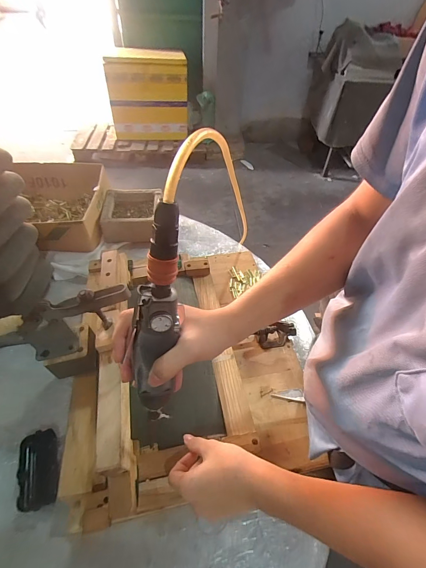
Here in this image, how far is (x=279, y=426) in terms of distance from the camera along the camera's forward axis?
517 mm

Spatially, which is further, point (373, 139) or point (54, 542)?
point (54, 542)

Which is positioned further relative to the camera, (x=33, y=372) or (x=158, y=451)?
(x=33, y=372)

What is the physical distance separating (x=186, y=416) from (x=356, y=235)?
0.374 m

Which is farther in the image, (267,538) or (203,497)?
(267,538)

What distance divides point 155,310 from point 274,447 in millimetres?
362

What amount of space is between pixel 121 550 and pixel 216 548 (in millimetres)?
134

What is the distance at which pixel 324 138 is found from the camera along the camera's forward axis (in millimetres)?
2500

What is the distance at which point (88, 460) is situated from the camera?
435 mm

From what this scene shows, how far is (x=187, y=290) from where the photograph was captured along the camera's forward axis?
2.209 ft

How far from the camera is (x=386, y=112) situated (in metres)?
0.277

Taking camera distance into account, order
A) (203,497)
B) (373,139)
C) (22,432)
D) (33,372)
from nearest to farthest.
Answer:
(373,139) → (203,497) → (22,432) → (33,372)

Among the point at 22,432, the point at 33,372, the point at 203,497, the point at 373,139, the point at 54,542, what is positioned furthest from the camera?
the point at 33,372

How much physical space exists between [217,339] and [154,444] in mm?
248

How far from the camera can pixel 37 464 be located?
1.535 ft

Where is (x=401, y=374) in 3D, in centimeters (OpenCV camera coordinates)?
(14.0, 6.7, 21.6)

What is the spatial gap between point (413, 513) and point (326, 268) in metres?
0.255

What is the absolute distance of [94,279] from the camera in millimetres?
709

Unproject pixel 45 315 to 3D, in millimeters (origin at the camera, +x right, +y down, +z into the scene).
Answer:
(-250, 47, 448)

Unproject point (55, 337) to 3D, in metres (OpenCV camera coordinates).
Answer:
(-0.259, 0.089, 0.494)

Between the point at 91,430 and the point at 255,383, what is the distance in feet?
0.970

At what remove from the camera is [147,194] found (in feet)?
3.171

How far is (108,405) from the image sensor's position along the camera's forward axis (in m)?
0.431
